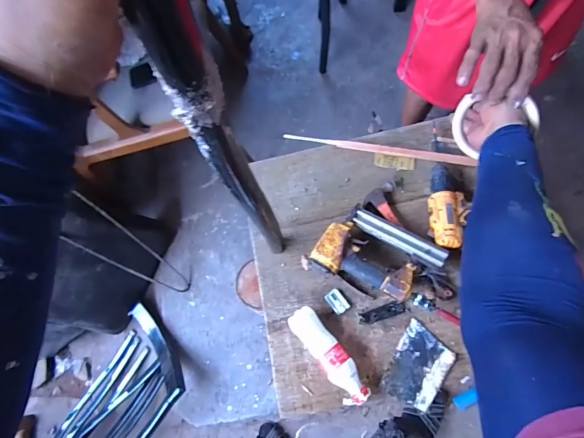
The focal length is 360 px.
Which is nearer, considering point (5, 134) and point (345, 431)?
point (5, 134)

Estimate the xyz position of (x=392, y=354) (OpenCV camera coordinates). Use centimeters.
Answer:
(19.1, 25.8, 67.6)

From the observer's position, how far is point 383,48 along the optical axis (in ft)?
5.115

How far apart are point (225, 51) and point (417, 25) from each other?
0.958m

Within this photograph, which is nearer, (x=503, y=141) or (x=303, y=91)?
(x=503, y=141)

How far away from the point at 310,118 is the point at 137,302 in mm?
988

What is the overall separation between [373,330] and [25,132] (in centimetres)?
65.5

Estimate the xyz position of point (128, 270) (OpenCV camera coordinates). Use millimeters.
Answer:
(-558, 175, 1210)

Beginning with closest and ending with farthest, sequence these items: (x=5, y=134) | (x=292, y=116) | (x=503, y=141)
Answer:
(x=5, y=134), (x=503, y=141), (x=292, y=116)

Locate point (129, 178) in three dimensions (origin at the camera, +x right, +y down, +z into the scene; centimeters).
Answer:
(-60.6, -15.1, 132.5)

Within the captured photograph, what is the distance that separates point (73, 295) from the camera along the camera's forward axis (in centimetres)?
115.2

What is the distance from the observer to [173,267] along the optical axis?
1307mm

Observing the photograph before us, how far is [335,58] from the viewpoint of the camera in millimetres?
1588

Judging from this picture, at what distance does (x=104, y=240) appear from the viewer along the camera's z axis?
1.171 m

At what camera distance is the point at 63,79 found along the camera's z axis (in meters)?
0.160

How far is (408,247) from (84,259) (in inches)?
38.33

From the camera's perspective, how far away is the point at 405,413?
1.069 meters

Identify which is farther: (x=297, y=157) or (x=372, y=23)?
(x=372, y=23)

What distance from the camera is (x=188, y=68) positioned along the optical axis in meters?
0.232

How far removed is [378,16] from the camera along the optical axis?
162.4 centimetres

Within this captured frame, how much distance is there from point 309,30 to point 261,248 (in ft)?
4.239

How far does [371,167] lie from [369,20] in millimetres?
1143

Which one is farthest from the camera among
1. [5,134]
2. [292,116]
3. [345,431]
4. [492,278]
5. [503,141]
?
[292,116]
